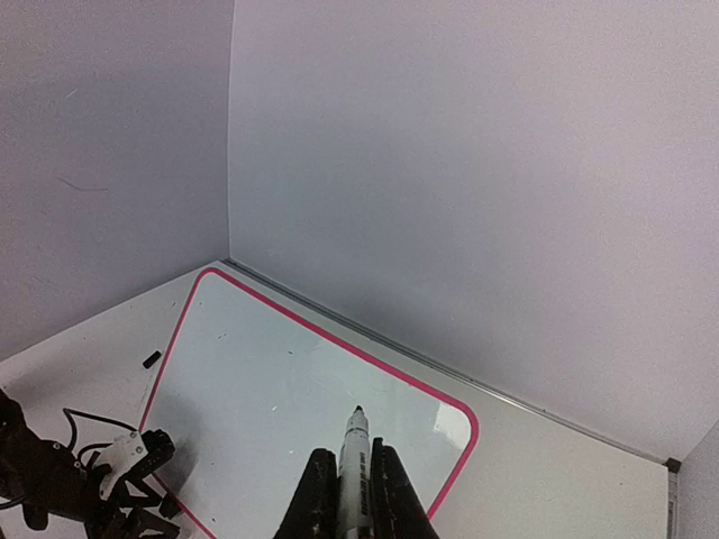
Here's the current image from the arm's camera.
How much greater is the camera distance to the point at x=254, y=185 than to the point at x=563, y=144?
Something like 0.399 metres.

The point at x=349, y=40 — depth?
About 0.607 metres.

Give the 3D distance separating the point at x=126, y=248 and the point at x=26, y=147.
I get 0.320 metres.

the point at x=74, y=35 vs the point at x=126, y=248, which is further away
That's the point at x=126, y=248.

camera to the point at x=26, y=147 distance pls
I'd say 0.492 metres.

